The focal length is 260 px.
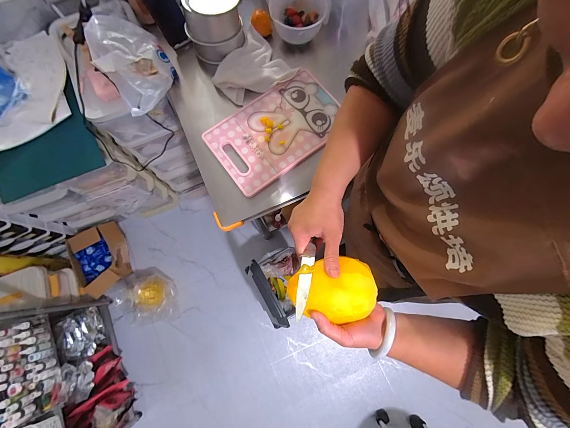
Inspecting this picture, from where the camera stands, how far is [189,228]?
54.55 inches

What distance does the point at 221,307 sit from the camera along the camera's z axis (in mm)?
1281

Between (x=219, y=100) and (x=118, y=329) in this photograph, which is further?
(x=118, y=329)

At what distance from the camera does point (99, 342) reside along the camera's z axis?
3.615 feet

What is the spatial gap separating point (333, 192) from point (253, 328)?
106.9 cm

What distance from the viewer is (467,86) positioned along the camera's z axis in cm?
23.3

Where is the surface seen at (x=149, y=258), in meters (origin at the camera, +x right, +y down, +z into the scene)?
(-0.706, 0.228, 1.336)

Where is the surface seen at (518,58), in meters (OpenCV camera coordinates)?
(0.176, -0.117, 0.194)

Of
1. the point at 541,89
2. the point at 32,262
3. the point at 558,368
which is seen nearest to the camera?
the point at 541,89

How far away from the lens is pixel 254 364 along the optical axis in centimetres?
119.2

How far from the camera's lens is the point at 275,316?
2.736ft

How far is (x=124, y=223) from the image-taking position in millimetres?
1328

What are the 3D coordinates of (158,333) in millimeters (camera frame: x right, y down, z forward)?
(-606, 570, 1228)

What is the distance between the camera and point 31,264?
1097mm

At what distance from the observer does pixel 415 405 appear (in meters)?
1.16

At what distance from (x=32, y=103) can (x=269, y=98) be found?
664 millimetres

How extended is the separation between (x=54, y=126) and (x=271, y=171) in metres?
0.65

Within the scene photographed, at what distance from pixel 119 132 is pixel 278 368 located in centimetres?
115.4

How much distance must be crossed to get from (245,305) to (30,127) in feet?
3.42

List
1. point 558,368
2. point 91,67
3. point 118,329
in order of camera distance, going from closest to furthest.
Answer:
point 558,368, point 91,67, point 118,329

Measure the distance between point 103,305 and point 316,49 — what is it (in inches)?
54.59

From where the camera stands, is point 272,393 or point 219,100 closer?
point 219,100
